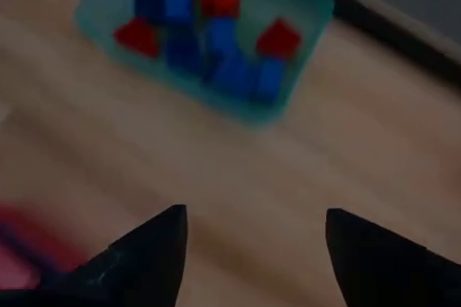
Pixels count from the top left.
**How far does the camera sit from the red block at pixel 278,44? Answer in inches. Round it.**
12 inches

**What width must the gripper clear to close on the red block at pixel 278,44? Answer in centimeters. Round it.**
3 centimeters

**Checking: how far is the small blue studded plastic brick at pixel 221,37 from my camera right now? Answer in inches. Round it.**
12 inches

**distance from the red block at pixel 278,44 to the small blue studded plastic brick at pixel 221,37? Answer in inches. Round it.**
2 inches

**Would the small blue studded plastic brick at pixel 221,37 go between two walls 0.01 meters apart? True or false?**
False

